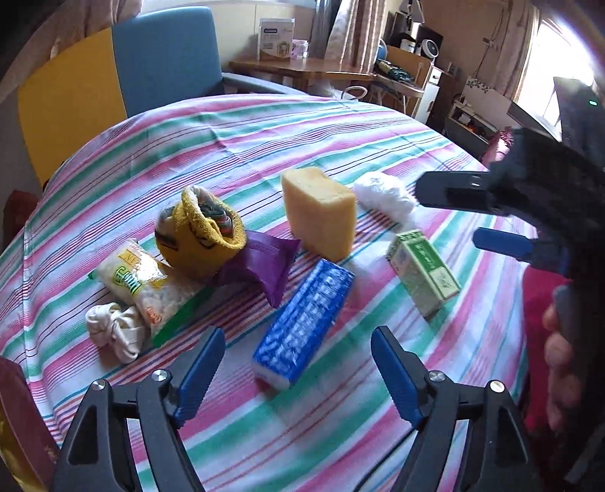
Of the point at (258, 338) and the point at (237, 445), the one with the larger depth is the point at (258, 338).
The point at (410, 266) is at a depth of 180 mm.
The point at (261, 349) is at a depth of 103 mm.
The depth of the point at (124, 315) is 128 mm.
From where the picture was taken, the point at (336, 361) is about 152 mm away.
